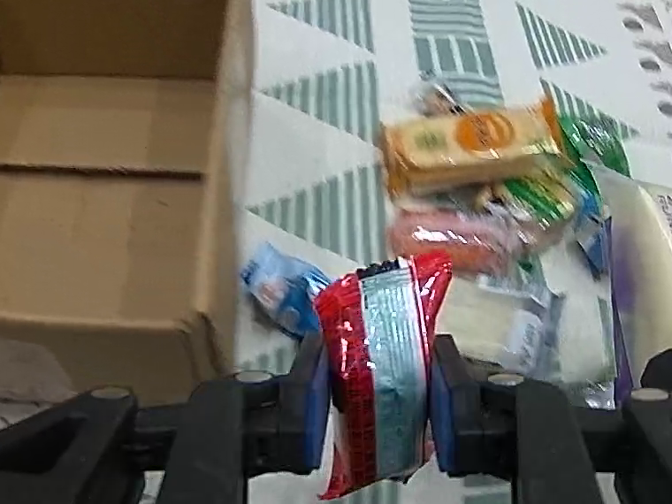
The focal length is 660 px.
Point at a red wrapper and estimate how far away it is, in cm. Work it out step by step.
Position in the image: (377, 314)
Edges: (382, 264), (390, 476)
Size in the image = sqrt((390 - 382)**2 + (476 - 264)**2) = 212 px
Real size ~ 4.6 cm
Depth = focal length * real size / size in the image = 660 * 4.6 / 212 = 14.3 cm
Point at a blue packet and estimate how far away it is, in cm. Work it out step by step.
Position in the image: (283, 282)
Edges: (270, 319), (300, 260)
Size in the image = sqrt((300 - 270)**2 + (319 - 260)**2) = 66 px
Real size ~ 2.9 cm
Depth = focal length * real size / size in the image = 660 * 2.9 / 66 = 29.0 cm
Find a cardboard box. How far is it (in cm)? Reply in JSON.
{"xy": [23, 222], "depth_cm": 28.2}
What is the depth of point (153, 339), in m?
0.175
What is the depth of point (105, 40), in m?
0.324
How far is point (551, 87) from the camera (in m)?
0.429
